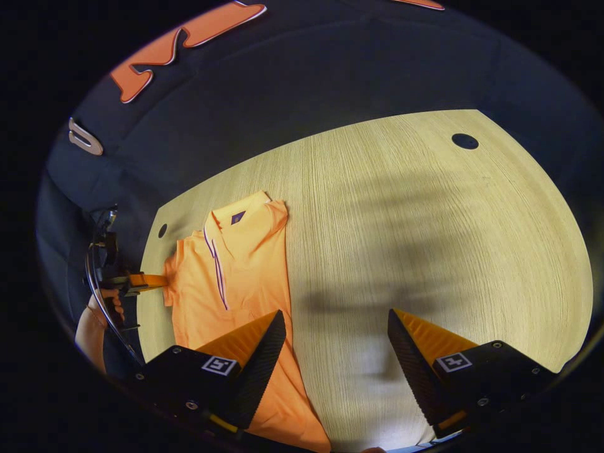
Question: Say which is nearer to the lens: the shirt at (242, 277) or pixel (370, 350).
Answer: pixel (370, 350)

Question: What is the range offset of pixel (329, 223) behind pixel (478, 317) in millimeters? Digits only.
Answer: 155

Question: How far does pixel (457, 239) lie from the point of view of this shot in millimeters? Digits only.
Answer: 193

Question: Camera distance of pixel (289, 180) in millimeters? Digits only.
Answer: 381

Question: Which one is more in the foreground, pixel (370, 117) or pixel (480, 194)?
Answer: pixel (480, 194)

